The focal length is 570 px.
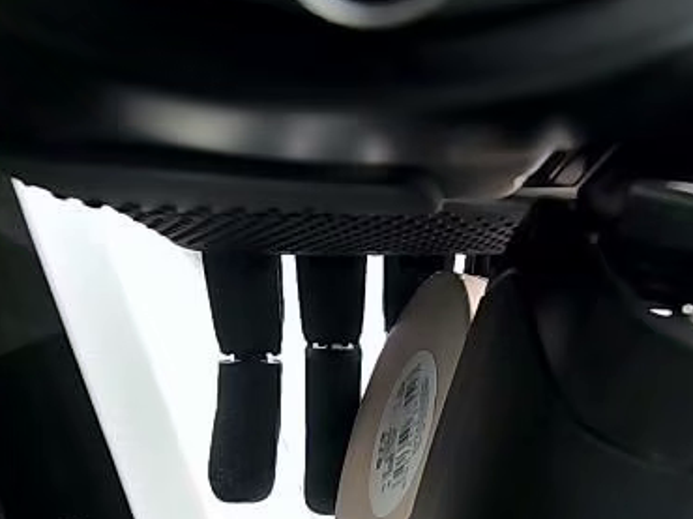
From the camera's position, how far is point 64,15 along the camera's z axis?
5.3cm

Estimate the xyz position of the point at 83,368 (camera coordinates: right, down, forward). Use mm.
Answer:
(-156, 66, 343)

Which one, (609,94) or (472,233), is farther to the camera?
(472,233)

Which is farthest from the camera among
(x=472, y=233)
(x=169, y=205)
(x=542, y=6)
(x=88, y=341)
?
(x=88, y=341)

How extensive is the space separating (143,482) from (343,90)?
0.329 metres

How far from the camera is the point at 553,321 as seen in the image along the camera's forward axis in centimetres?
5.9

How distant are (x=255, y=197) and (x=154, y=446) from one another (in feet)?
1.017

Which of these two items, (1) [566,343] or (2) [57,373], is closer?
(1) [566,343]

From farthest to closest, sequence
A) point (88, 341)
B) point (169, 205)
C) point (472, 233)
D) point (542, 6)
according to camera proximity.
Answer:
point (88, 341) > point (472, 233) > point (169, 205) > point (542, 6)

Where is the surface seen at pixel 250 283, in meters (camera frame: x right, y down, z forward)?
(-0.023, 0.006, 0.140)

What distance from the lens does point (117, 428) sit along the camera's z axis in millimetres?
333

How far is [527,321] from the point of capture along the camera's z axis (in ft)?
0.201

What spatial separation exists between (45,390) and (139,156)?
36.0 cm

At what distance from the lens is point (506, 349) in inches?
2.48

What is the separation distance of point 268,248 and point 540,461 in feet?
0.193

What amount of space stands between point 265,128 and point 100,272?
334 mm

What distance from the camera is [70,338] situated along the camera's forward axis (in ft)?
1.140

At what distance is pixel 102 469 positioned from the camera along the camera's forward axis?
13.79 inches

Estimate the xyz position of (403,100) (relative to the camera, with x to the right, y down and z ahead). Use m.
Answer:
(0.005, -0.014, 0.053)

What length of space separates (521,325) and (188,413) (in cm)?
33.2

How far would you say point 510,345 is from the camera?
2.47 inches

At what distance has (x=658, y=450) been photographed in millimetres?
55

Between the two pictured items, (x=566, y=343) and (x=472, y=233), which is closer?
(x=566, y=343)
